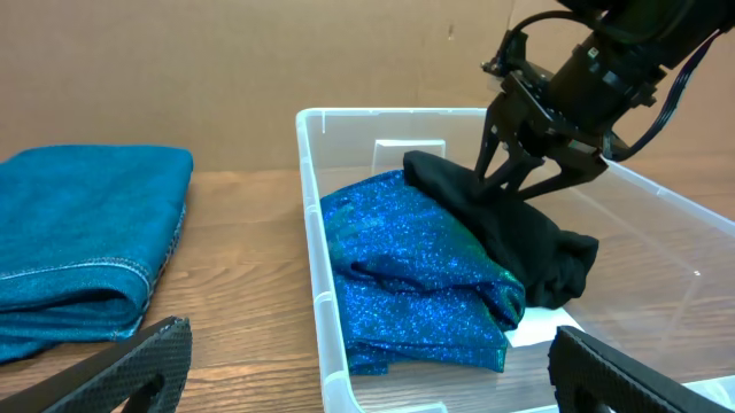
viewer distance to the spot at x=604, y=73: 25 centimeters
viewer distance to the spot at x=397, y=287: 29 centimeters
viewer distance to the spot at x=565, y=54: 63 centimeters
viewer distance to the spot at x=492, y=234: 33 centimeters
viewer distance to the spot at x=472, y=132: 46 centimeters
viewer distance to the spot at x=222, y=386: 27 centimeters
straight-line distance the spot at x=397, y=287 to the spot at x=492, y=234: 10 centimeters
the spot at x=188, y=86 camera distance: 52 centimeters
